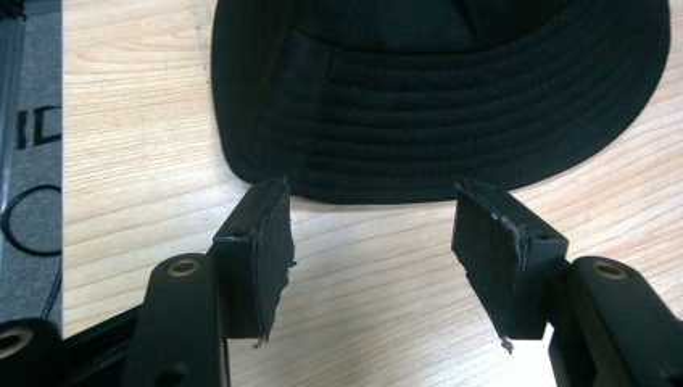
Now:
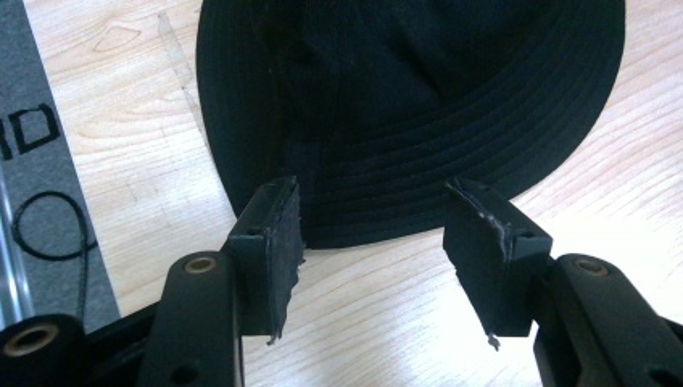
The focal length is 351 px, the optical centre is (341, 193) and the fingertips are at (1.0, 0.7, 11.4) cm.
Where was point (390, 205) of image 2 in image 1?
[400, 160]
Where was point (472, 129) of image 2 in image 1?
[504, 89]
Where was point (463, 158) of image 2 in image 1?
[489, 121]
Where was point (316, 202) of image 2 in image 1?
[316, 133]
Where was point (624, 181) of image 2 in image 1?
[674, 181]
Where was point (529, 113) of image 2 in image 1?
[568, 86]
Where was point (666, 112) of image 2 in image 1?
out of view
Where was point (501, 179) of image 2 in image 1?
[531, 155]
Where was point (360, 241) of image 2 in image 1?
[360, 198]
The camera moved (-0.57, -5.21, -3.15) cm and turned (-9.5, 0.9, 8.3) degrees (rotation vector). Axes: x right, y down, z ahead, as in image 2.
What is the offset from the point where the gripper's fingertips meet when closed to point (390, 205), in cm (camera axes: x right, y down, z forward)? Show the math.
Same point in image 1: (400, 160)
Lens distortion: small
Without the rotation = (400, 160) rotated by (9.5, -0.9, -8.3) degrees = (386, 92)
Shift in y = 92 − 205 = -113 px
Pixels from centre = 92 − 193 = -101 px
Depth = (focal length × move down − pixels from centre × move ahead) / shift = (351 × (-5.21) − (-101) × (-3.15)) / (-113) = (-1828.71 − 318.15) / (-113) = -2146.86 / (-113) = 19.0 cm
Right of the camera = (x − centre x) × depth / focal length = (390 − 341) × 19.0 / 351 = 2.7 cm
Down from the camera = (y − centre y) × depth / focal length = (205 − 193) × 19.0 / 351 = 0.6 cm
From the fingertips = (right, down, depth) − fingertips = (2.7, 0.6, 19.0) − (1.0, 0.7, 11.4) = (1.7, -0.1, 7.6) cm
Would closing now pinch that exact spot? no
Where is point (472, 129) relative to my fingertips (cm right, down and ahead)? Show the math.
Same point in image 1: (504, 89)
Lens distortion: small
Without the rotation = (504, 89) rotated by (9.5, -0.9, -8.3) degrees = (487, -1)
Shift in y = -1 − 129 = -130 px
Pixels from centre = -1 − 193 = -194 px
Depth = (focal length × move down − pixels from centre × move ahead) / shift = (351 × (-5.21) − (-194) × (-3.15)) / (-130) = (-1828.71 − 611.1) / (-130) = -2439.81 / (-130) = 18.8 cm
Right of the camera = (x − centre x) × depth / focal length = (472 − 341) × 18.8 / 351 = 7.0 cm
Down from the camera = (y − centre y) × depth / focal length = (129 − 193) × 18.8 / 351 = -3.4 cm
From the fingertips = (right, down, depth) − fingertips = (7.0, -3.4, 18.8) − (1.0, 0.7, 11.4) = (6.0, -4.1, 7.4) cm
Would closing now pinch that exact spot? no
